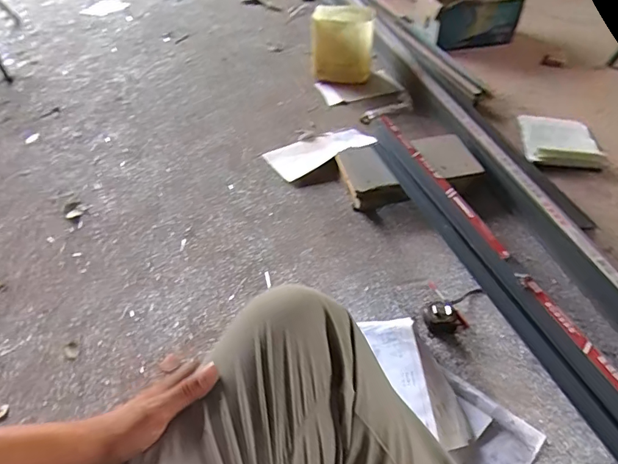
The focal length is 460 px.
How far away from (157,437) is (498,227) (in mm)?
998

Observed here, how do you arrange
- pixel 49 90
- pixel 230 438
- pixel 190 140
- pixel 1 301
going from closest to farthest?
pixel 230 438, pixel 1 301, pixel 190 140, pixel 49 90

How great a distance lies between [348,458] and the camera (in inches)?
17.19

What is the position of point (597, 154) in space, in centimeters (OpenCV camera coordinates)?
(82.2, -22.0, 132.8)

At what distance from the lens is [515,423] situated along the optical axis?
0.82 metres

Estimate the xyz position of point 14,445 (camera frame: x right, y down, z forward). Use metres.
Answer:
(-0.242, 0.175, 0.380)

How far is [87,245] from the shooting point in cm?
119.5

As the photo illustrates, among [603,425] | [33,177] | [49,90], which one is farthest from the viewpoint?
[49,90]

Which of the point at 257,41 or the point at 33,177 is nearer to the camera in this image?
the point at 33,177

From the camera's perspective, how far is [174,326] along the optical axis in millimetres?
1003

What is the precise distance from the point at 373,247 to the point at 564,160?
642mm

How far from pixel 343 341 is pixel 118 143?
1354mm

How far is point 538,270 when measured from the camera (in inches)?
42.66

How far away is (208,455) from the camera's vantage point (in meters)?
0.39

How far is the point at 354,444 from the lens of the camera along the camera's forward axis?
0.44m

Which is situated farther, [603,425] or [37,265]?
[37,265]

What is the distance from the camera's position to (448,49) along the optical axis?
1986 mm

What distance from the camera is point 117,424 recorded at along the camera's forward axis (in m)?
0.41

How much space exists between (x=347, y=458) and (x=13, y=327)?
0.90m

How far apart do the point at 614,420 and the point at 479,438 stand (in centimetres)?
20.5

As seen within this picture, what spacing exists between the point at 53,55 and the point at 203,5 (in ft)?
2.91

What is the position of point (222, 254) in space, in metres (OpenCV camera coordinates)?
(-0.217, 0.056, 1.162)

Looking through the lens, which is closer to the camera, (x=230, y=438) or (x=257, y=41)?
(x=230, y=438)
